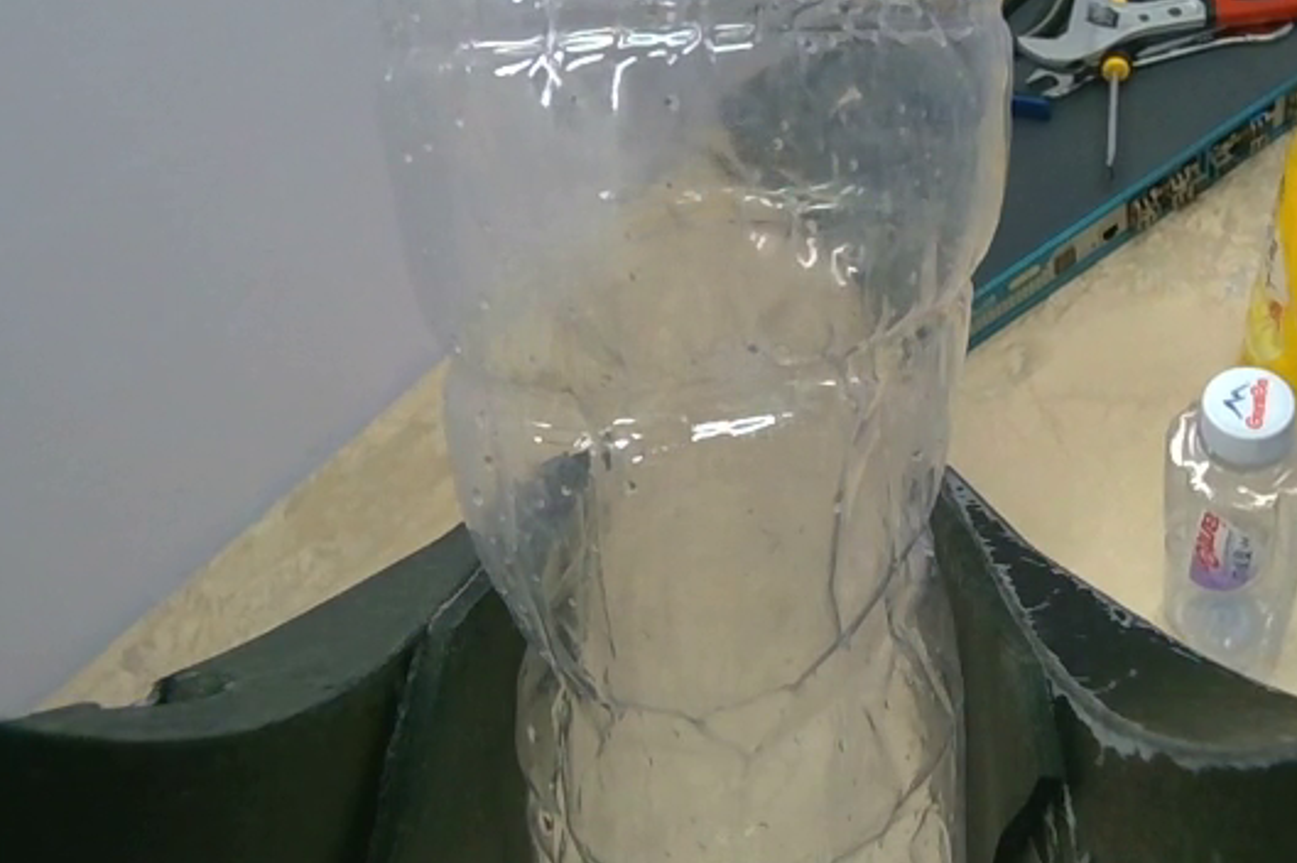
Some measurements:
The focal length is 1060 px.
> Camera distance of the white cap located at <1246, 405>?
roughly 0.374 metres
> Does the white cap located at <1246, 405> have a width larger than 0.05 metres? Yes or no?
no
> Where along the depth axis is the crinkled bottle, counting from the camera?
roughly 0.087 metres
